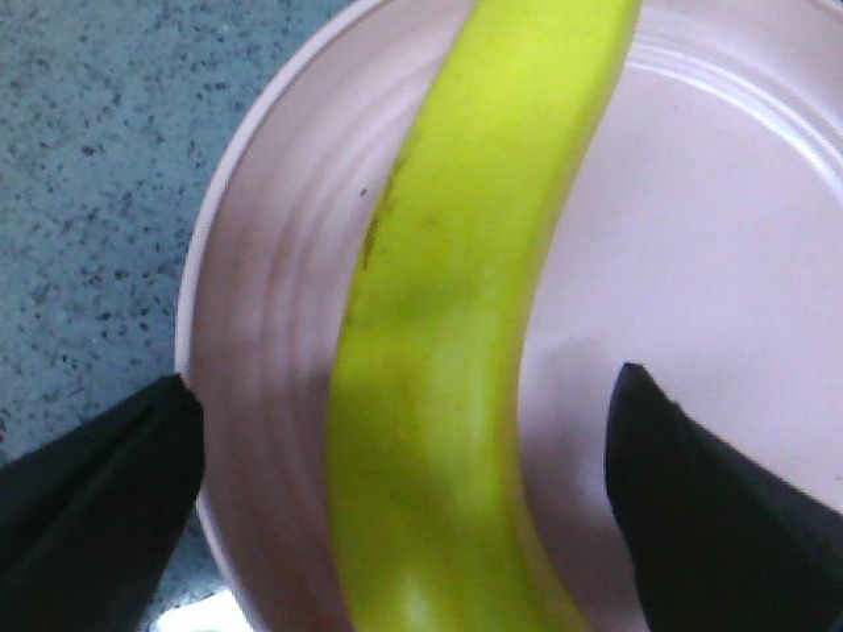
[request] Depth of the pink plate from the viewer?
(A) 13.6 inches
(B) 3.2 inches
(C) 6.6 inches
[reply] (C)
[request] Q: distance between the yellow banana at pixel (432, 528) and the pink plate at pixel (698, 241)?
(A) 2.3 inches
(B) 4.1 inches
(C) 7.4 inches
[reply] (B)
